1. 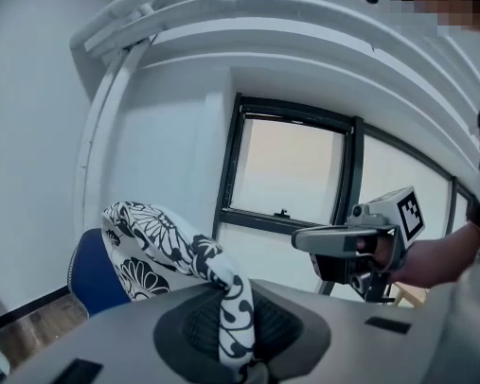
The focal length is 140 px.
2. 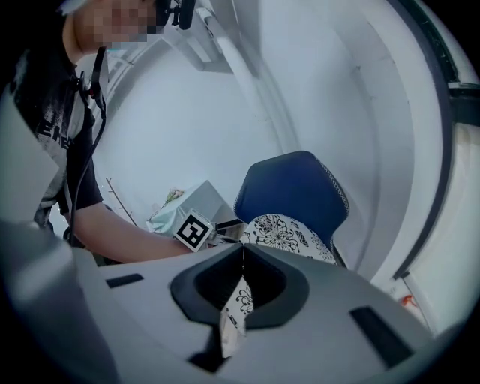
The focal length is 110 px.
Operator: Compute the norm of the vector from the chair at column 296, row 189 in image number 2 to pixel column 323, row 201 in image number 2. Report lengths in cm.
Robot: 9.7cm
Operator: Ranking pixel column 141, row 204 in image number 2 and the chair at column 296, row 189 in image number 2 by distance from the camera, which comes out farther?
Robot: pixel column 141, row 204 in image number 2
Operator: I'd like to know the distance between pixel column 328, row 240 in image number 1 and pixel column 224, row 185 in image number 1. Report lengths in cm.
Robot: 82.5cm
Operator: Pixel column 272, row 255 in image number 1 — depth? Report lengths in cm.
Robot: 92.8cm
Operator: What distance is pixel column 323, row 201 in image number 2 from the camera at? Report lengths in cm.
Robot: 30.7cm
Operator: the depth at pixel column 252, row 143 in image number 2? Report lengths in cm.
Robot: 114.0cm
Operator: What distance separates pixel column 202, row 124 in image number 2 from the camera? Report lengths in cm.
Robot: 111.8cm
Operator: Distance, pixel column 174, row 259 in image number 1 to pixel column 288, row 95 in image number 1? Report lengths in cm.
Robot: 111.1cm
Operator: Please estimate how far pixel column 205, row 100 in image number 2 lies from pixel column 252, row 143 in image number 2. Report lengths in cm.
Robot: 69.4cm
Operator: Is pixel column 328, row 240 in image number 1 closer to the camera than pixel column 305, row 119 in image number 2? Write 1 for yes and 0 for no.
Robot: 1
